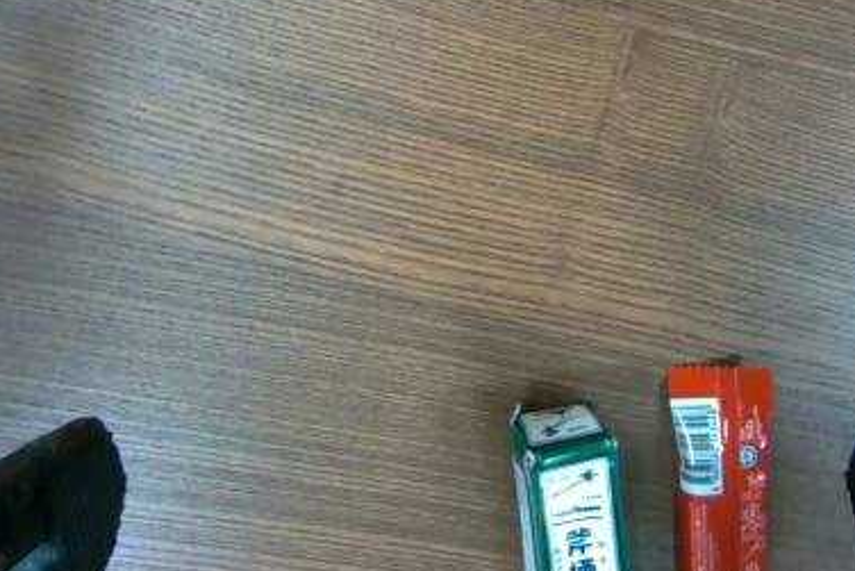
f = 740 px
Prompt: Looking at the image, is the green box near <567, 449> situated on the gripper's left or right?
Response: Right.

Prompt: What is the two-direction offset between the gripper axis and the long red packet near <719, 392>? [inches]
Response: Right: 3.0 inches, down: 3.8 inches.

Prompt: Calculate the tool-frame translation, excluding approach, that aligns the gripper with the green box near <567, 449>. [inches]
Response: Right: 0.9 inches, down: 3.7 inches.

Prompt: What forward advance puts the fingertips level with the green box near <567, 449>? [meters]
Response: 0.096 meters.

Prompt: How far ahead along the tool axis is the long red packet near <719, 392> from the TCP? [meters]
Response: 0.123 meters.

